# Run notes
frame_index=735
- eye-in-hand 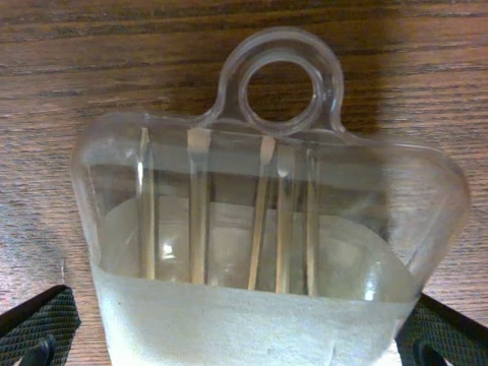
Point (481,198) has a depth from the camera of 95 millimetres.
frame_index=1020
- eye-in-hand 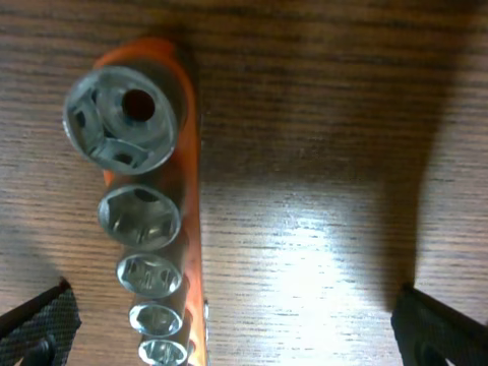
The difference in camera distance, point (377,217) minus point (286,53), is 20 millimetres.
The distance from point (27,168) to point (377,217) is 83 millimetres.
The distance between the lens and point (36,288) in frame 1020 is 93 millimetres.
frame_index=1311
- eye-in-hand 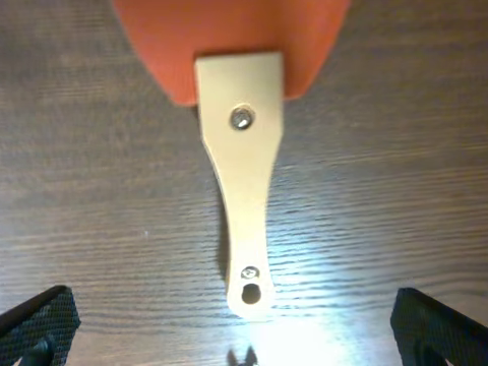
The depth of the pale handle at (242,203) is 149 millimetres.
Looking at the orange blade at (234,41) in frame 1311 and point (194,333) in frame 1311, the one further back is point (194,333) in frame 1311.
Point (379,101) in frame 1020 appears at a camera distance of 67 millimetres.
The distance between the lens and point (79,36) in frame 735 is 72 millimetres.
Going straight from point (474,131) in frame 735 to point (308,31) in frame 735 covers 51 millimetres.
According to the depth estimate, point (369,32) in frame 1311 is 147 millimetres from the camera.
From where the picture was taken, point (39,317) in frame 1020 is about 76 millimetres away.
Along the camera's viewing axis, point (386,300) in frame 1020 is 97 millimetres out.
